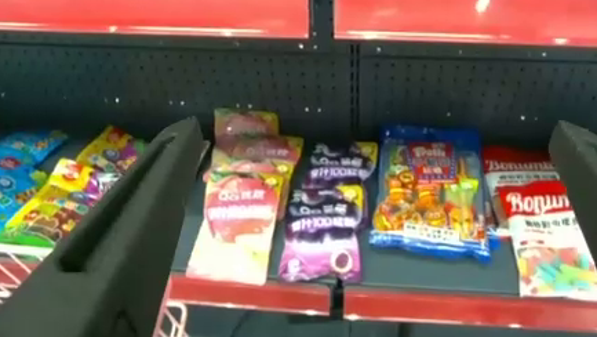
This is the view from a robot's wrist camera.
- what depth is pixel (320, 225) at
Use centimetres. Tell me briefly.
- In camera coordinates, pixel (320, 225) has a depth of 63.4cm.
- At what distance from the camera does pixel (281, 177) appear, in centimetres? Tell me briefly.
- Pixel (281, 177) has a depth from the camera of 67.6cm.
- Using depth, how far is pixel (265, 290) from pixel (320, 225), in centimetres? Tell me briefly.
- From pixel (265, 290) to pixel (320, 225) it is 11.4cm.
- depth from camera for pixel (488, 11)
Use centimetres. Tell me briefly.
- From where the picture was taken, pixel (488, 11) is about 28.2cm away.
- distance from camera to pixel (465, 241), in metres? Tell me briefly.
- From the lens, pixel (465, 241) is about 0.575m away.
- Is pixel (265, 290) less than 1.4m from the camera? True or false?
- True
